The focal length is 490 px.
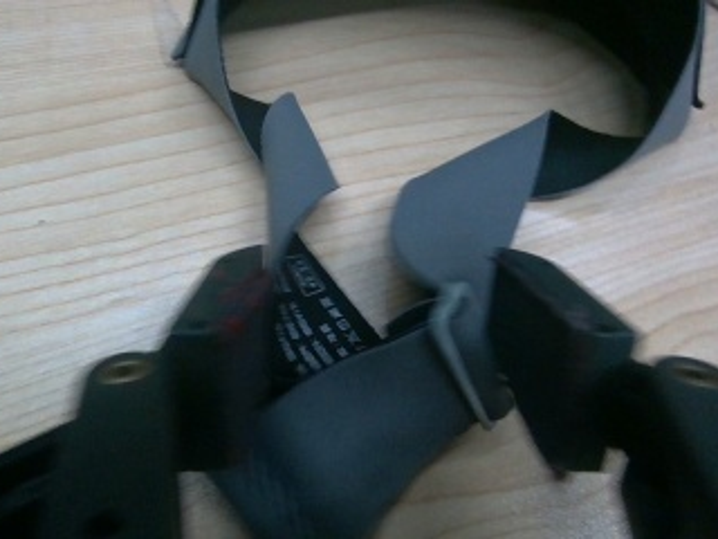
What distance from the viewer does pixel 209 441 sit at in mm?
71

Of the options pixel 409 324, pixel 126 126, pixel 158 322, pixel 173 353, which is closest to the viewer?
pixel 173 353

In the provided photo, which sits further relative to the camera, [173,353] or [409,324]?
[409,324]

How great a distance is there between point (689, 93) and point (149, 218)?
0.507ft

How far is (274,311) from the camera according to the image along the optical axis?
93 millimetres

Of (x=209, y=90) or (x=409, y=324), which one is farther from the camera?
(x=209, y=90)

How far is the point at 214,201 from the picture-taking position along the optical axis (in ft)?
0.436

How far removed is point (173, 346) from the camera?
0.222 ft

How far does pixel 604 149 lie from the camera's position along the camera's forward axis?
140 mm

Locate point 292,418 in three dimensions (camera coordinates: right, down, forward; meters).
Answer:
(-0.011, 0.024, 0.079)

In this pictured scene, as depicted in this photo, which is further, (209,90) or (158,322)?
(209,90)

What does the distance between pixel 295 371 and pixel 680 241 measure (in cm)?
10.8

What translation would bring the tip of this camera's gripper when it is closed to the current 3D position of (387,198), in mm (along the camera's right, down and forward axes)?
(4, -27, 22)

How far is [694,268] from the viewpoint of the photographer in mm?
127

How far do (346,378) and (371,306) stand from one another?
4.0 centimetres

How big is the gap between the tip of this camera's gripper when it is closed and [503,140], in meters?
0.056

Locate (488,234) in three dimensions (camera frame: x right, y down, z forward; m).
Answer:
(0.026, -0.007, 0.101)

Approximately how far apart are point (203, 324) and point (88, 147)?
0.331ft

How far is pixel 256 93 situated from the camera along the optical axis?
0.155 meters

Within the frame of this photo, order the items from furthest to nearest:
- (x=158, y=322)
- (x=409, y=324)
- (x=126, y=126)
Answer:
(x=126, y=126), (x=158, y=322), (x=409, y=324)

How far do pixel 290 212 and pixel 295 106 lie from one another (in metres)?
0.052

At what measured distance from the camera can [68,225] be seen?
0.411ft

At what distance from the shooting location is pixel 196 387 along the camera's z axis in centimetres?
6.9

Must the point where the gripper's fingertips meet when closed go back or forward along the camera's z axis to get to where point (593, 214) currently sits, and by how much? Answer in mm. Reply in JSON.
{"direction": "forward", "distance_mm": 20}

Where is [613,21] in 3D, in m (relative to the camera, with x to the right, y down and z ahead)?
(0.085, -0.083, 0.167)

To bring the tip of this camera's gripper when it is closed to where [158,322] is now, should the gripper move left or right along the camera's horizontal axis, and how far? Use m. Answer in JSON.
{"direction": "left", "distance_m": 0.052}

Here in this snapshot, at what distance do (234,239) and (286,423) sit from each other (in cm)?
6.2
